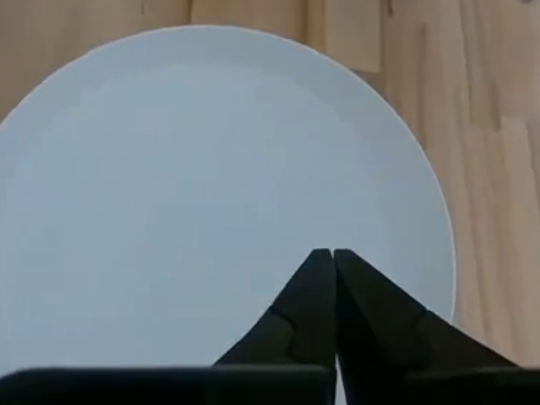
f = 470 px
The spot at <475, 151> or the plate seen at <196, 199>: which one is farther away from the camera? the spot at <475, 151>
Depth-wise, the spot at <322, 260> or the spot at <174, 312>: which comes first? the spot at <322, 260>
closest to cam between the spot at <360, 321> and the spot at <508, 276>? the spot at <360, 321>
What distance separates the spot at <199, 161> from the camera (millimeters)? ~280 mm
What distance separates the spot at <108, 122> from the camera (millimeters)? ~273 mm
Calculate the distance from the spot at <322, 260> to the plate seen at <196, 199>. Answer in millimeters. ~185 mm
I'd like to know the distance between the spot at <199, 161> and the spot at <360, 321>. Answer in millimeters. ~215 mm
